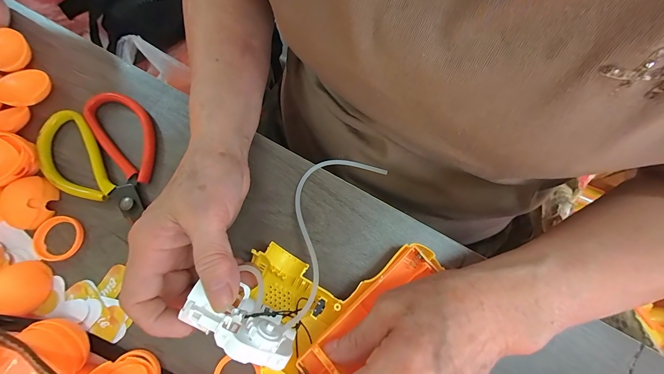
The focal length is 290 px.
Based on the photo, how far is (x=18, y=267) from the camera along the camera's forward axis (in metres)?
0.22

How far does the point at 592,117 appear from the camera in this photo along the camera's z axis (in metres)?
0.13

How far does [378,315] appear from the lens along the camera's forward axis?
0.17 metres

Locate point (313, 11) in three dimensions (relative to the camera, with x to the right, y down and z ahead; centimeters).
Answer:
(-1.0, -9.9, 16.5)

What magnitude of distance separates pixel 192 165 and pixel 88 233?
0.442ft

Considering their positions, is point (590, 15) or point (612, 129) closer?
point (590, 15)

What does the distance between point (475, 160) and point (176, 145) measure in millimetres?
237

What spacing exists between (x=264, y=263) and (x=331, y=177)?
0.09 meters

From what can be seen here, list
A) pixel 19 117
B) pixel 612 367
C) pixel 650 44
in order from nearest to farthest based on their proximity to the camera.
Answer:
pixel 650 44 → pixel 612 367 → pixel 19 117

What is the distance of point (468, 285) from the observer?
0.17 metres

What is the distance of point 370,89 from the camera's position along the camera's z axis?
175mm

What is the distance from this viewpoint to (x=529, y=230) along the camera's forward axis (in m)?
0.38

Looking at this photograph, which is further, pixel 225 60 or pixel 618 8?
pixel 225 60

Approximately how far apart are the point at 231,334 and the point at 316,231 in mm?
100

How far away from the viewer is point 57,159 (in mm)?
252

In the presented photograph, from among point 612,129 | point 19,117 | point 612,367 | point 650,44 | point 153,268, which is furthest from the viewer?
point 19,117

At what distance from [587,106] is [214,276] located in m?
0.20

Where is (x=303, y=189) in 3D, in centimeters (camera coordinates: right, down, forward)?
(-2.4, 0.2, 24.5)

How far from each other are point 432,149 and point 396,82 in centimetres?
5.4

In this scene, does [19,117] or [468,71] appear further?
[19,117]

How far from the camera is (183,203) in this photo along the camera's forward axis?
169mm

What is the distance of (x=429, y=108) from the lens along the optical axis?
16.3 centimetres

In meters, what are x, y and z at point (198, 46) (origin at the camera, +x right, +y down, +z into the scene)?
(-0.107, -0.112, 0.232)
